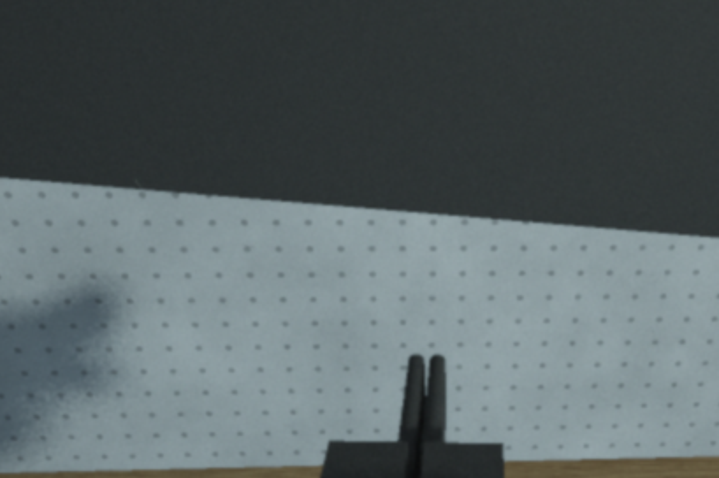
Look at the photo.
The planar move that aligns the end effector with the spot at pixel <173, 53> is 8.6 cm left and 4.0 cm up.
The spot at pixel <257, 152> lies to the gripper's left.
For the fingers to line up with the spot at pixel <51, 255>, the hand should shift 14.0 cm left.
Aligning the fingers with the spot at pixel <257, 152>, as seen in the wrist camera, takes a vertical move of 0.6 cm up.
